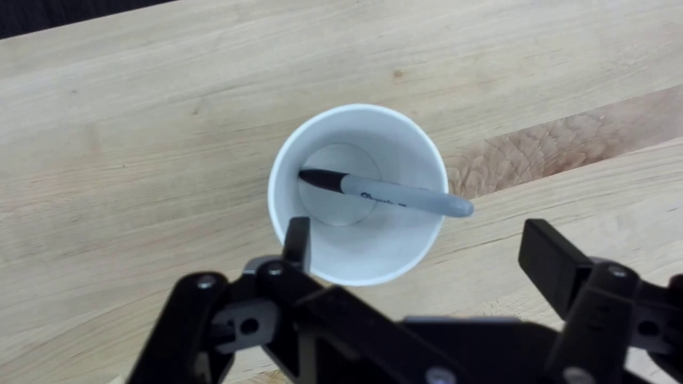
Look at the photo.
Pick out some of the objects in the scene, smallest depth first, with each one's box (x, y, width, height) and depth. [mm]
- gray marker pen: [298, 169, 176, 49]; 184 mm
- white cup: [267, 104, 181, 182]; 251 mm

